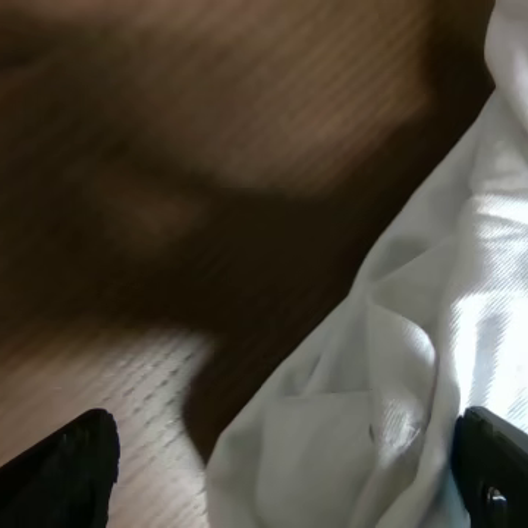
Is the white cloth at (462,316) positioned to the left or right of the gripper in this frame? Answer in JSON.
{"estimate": "right"}
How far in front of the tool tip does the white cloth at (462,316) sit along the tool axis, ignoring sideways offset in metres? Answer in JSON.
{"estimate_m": 0.017}
